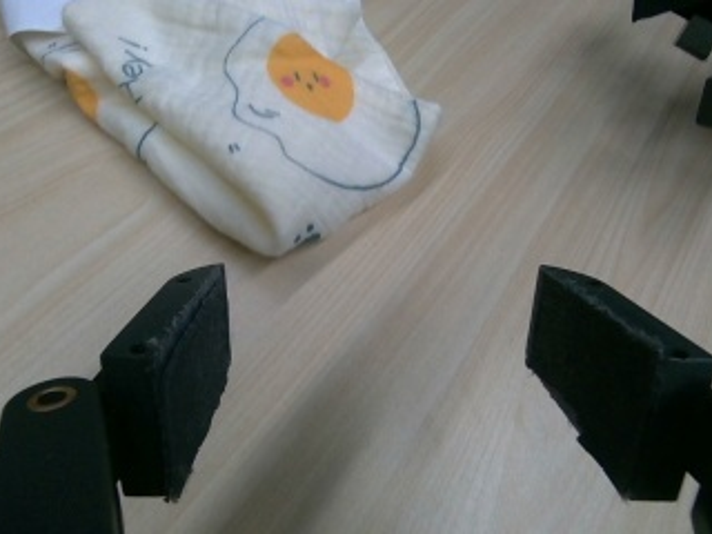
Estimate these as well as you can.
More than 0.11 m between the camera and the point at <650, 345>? no
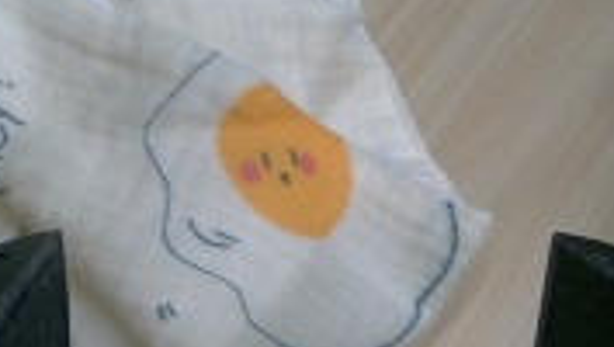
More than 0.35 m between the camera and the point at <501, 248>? no
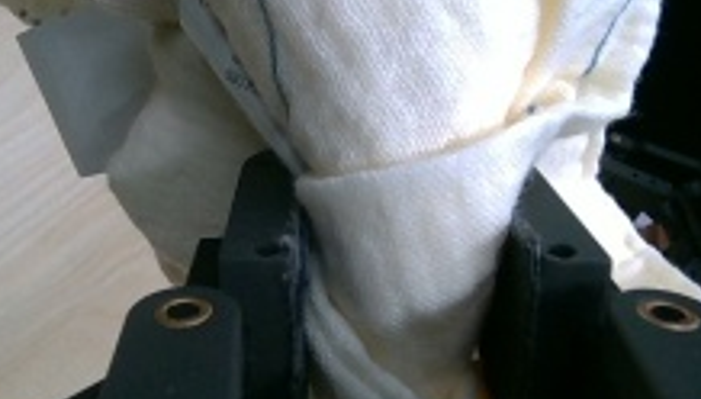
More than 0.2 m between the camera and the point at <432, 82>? no
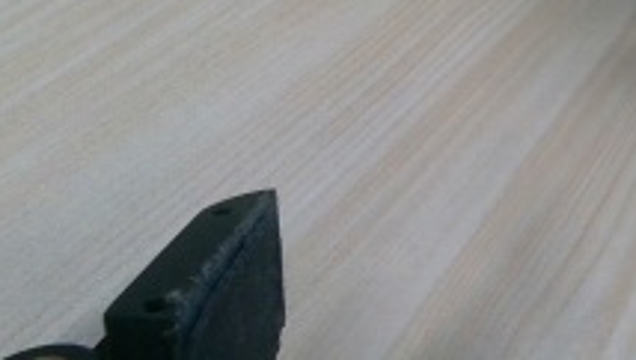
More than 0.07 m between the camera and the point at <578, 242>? yes
